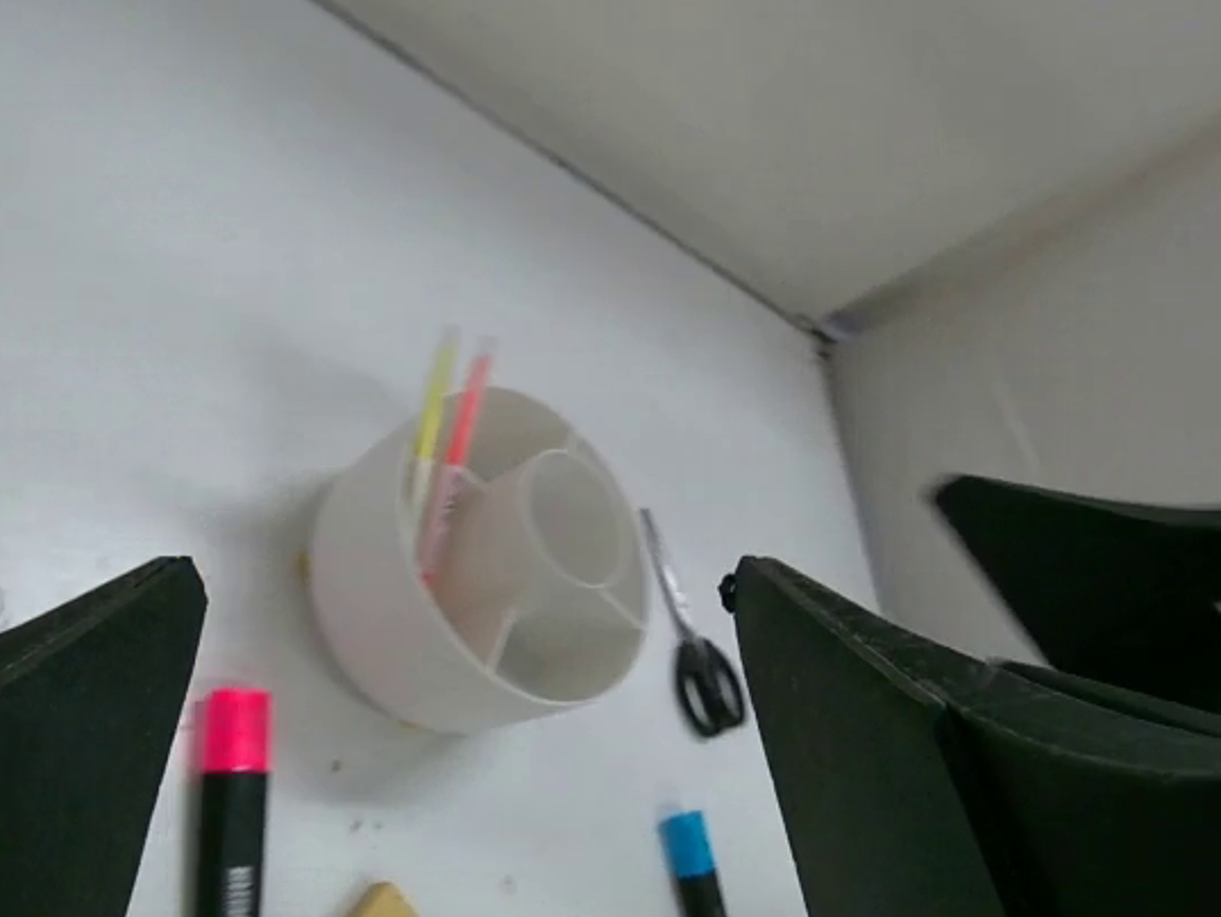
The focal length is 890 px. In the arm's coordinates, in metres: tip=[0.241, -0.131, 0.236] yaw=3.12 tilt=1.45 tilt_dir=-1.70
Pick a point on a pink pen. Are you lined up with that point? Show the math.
Pink pen: at (445, 486)
Spot straight below the gripper: (45, 788)
Offset right in the picture ≈ 0.102 m
Offset up in the picture ≈ 0.117 m
Picture right, in the arm's axes = (cos(yaw), sin(yaw)) = (cos(3.12), sin(3.12)) = (-1.000, 0.022)
Picture up, in the arm's axes = (-sin(yaw), cos(yaw)) = (-0.022, -1.000)
Move = offset right × picture right + offset up × picture up = 0.102 × (-1.000, 0.022) + 0.117 × (-0.022, -1.000) = (-0.105, -0.115) m
Goal = tip + move = (0.241, -0.131) + (-0.105, -0.115) = (0.136, -0.246) m
Length of the move = √((-0.105)² + (-0.115)²) = 0.156 m
Lined up (within 0.02 m)? 0.156 ≥ 0.02, so no
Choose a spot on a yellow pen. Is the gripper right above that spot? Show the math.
Yellow pen: at (436, 387)
Spot straight below the gripper: (45, 788)
Offset right in the picture ≈ 0.087 m
Offset up in the picture ≈ 0.152 m
Picture right, in the arm's axes = (cos(yaw), sin(yaw)) = (cos(3.12), sin(3.12)) = (-1.000, 0.022)
Picture up, in the arm's axes = (-sin(yaw), cos(yaw)) = (-0.022, -1.000)
Move = offset right × picture right + offset up × picture up = 0.087 × (-1.000, 0.022) + 0.152 × (-0.022, -1.000) = (-0.090, -0.150) m
Goal = tip + move = (0.241, -0.131) + (-0.090, -0.150) = (0.151, -0.281) m
Length of the move = √((-0.090)² + (-0.150)²) = 0.175 m
Lined up (within 0.02 m)? 0.175 ≥ 0.02, so no
